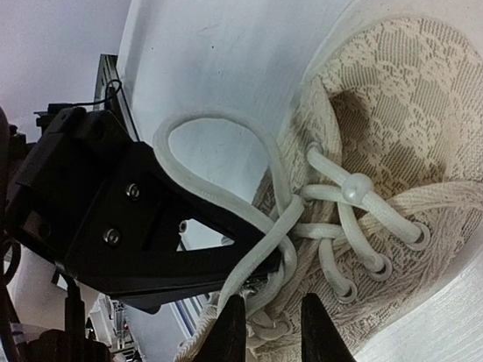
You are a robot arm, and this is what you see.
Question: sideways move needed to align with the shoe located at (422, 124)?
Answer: 1.7in to the right

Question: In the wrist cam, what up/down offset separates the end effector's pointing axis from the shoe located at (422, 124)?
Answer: 2.2in up

